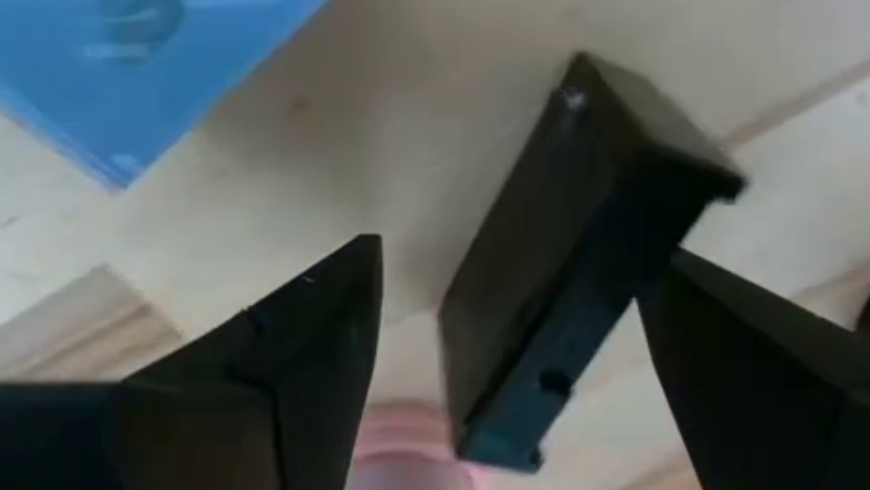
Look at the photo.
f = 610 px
Prompt: How big is the gap between the gripper tips and the black block located at (x=575, y=270) (cm)?
Response: 2.4 centimeters

